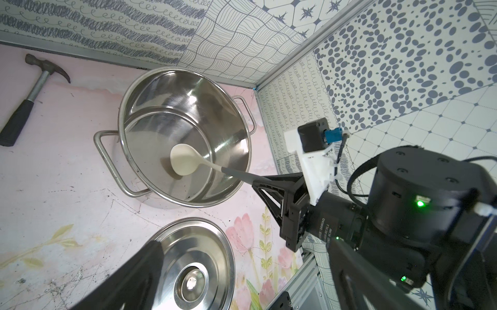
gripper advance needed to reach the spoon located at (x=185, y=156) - 32.5cm
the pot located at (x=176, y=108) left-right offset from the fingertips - left: 18.5cm
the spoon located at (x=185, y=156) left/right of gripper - left
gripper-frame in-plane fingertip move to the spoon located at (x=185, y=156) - left: 15.1cm, down: 12.3cm
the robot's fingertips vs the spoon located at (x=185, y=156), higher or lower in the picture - lower
